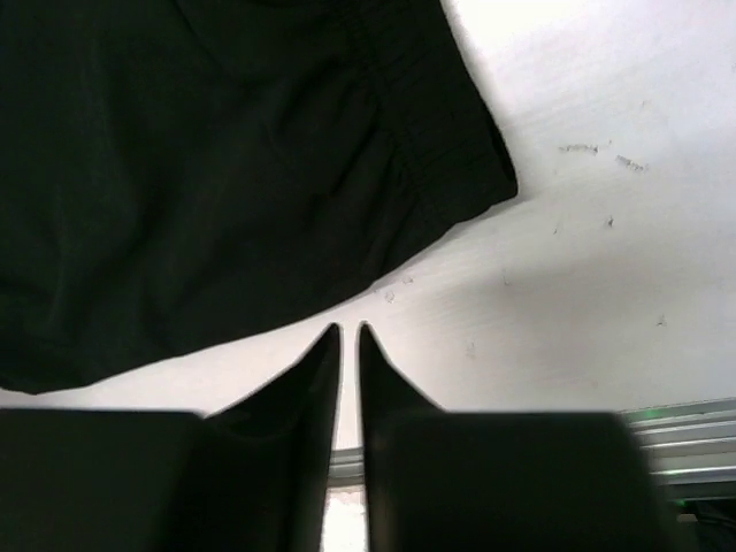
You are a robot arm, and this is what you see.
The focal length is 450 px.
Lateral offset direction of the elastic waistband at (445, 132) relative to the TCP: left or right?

Right

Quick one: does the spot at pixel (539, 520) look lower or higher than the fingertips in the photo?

Lower

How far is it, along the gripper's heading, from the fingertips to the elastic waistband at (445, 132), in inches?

Roughly 4 in

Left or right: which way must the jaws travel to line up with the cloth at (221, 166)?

Left

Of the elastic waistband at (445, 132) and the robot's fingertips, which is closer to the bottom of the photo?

The robot's fingertips

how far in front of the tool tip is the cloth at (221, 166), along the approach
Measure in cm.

Roughly 11 cm

